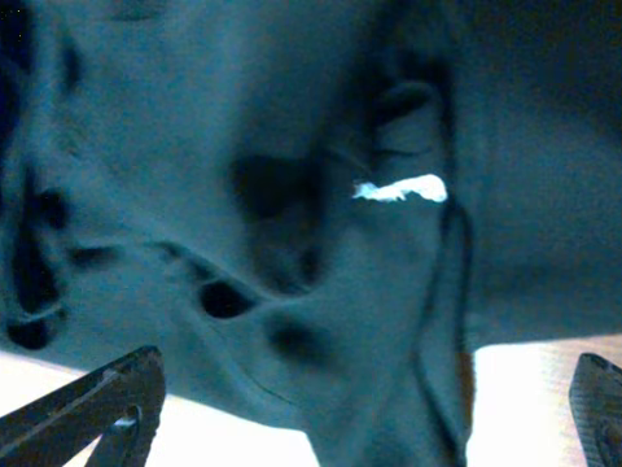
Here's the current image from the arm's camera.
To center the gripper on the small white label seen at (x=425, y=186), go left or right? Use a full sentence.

With the gripper as reference, the small white label seen at (x=425, y=186) sits to the right.

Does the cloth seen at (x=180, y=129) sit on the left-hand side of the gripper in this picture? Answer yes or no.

Yes.

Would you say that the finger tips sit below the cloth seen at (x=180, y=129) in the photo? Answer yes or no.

Yes.

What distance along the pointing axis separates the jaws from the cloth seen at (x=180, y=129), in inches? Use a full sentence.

The axial distance from the jaws to the cloth seen at (x=180, y=129) is 3.6 in.

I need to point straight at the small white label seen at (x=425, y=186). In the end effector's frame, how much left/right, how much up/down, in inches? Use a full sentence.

The in-plane displacement from the gripper axis to the small white label seen at (x=425, y=186) amounts to 0.8 in right and 0.9 in up.

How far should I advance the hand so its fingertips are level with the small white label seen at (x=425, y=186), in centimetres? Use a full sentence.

The along-axis distance from the fingertips to the small white label seen at (x=425, y=186) works out to 7.4 cm.

